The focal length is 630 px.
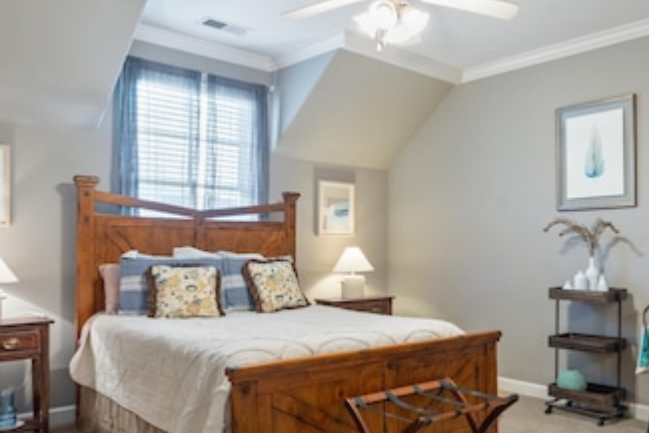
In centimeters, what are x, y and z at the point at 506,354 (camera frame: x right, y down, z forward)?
(148, 113, 487)

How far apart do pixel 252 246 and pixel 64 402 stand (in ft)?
5.40

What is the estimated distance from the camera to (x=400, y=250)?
5.88 m

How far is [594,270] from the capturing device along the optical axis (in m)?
4.10

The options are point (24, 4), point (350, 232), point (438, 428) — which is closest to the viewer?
point (438, 428)

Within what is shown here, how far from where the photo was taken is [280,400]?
2.66 m

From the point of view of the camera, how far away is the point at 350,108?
527 cm

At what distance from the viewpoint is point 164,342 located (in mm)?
3139

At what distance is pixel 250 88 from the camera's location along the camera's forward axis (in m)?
5.36

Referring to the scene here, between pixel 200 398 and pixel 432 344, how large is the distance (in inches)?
46.1

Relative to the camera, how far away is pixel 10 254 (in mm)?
4326

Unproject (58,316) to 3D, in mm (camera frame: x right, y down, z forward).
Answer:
(-1695, 673, 4453)

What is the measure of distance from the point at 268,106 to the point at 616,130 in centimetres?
280

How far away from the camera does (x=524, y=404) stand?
14.4ft

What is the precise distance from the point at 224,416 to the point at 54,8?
103 inches

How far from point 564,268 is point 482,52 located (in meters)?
1.80

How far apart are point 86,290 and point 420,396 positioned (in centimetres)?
242

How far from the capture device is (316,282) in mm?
5544

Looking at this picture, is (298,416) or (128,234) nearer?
(298,416)

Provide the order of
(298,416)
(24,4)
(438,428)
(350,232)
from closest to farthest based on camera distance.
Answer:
(298,416), (438,428), (24,4), (350,232)

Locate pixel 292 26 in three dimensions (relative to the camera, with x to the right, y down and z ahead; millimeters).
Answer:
(-189, -1314, 4608)

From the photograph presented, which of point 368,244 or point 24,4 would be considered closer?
point 24,4

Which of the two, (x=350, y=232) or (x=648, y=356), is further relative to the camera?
(x=350, y=232)
